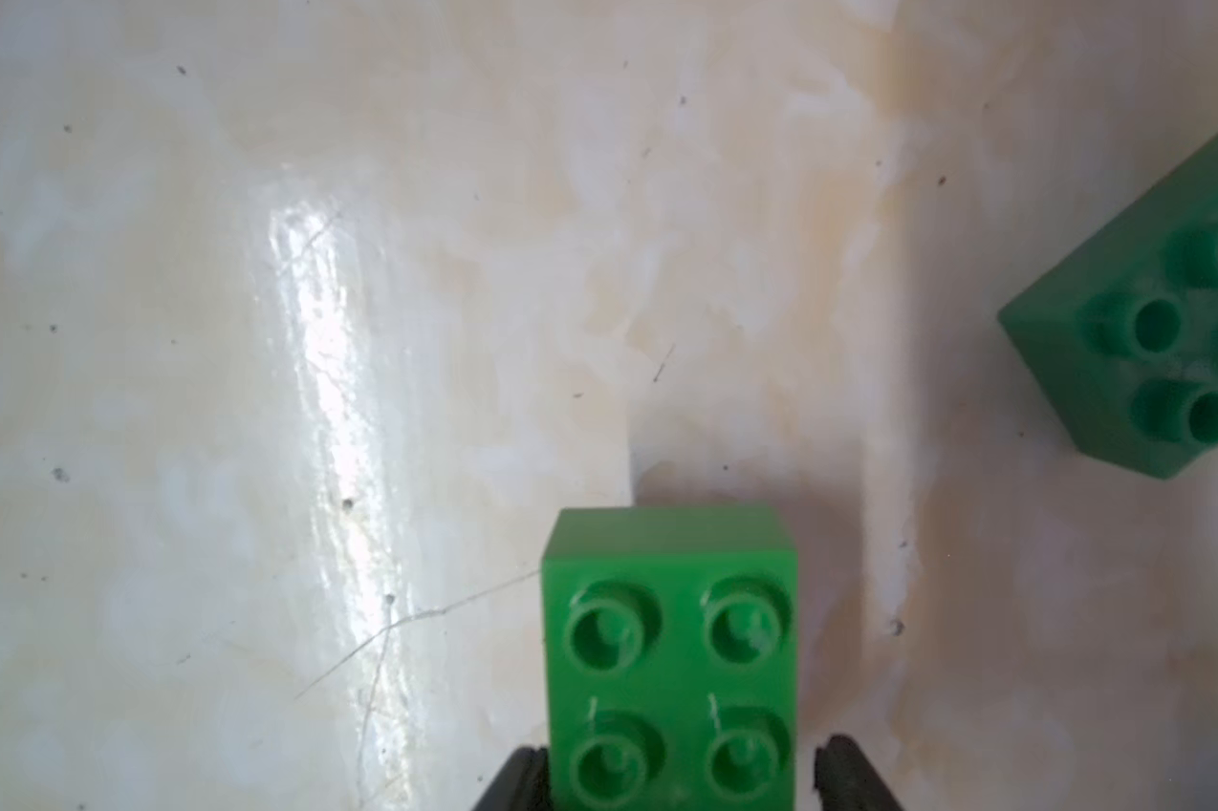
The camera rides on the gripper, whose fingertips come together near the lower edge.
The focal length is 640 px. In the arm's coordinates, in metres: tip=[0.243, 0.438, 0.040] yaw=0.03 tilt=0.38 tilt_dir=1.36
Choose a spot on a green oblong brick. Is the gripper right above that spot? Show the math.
Green oblong brick: at (668, 657)
Going straight down, the gripper lands at: (690, 788)
Offset right in the picture ≈ -0.004 m
Offset up in the picture ≈ 0.026 m
Picture right, in the arm's axes = (cos(yaw), sin(yaw)) = (cos(0.03), sin(0.03)) = (1.000, 0.030)
Picture up, in the arm's axes = (-sin(yaw), cos(yaw)) = (-0.030, 1.000)
Move = offset right * picture right + offset up * picture up = -0.004 * (1.000, 0.030) + 0.026 * (-0.030, 1.000) = (-0.005, 0.026) m
Target = tip + move = (0.243, 0.438) + (-0.005, 0.026) = (0.238, 0.464) m
Length of the move = sqrt((-0.005)^2 + 0.026^2) = 0.026 m
Lined up (within 0.02 m)? 0.026 >= 0.02, so no
